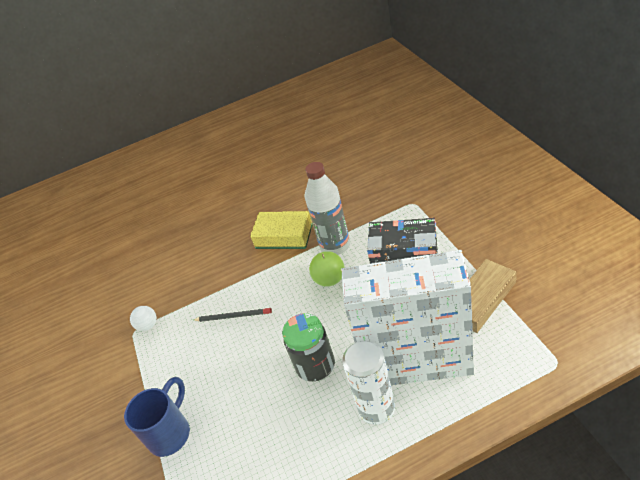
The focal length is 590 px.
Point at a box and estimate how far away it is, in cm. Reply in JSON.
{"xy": [414, 315], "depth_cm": 74.5}
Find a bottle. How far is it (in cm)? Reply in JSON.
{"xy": [326, 210], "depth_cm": 98.9}
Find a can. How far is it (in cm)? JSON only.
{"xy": [369, 381], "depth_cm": 74.0}
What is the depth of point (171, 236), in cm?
119.6
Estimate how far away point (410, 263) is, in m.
0.751
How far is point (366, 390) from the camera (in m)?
0.755
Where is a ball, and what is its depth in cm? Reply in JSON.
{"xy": [143, 318], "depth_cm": 100.3}
